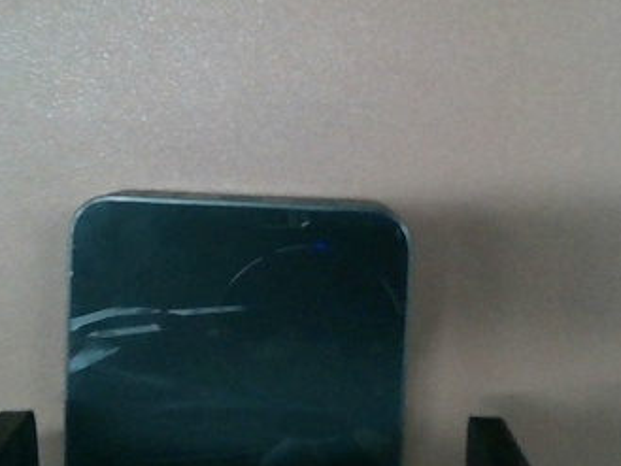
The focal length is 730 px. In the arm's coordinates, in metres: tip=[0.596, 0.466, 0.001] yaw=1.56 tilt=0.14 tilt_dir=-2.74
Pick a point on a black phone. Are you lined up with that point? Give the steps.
Black phone: at (234, 355)
Where the gripper would land: (258, 434)
Offset right in the picture ≈ -0.004 m
Offset up in the picture ≈ 0.020 m
Picture right, in the arm's axes = (cos(yaw), sin(yaw)) = (cos(1.56), sin(1.56)) = (0.011, 1.000)
Picture up, in the arm's axes = (-sin(yaw), cos(yaw)) = (-1.000, 0.011)
Move = offset right × picture right + offset up × picture up = -0.004 × (0.011, 1.000) + 0.020 × (-1.000, 0.011) = (-0.020, -0.004) m
Goal = tip + move = (0.596, 0.466) + (-0.020, -0.004) = (0.576, 0.462) m
Length of the move = √((-0.020)² + (-0.004)²) = 0.02040 m
Lined up (within 0.02 m)? 0.02040 ≥ 0.02, so no
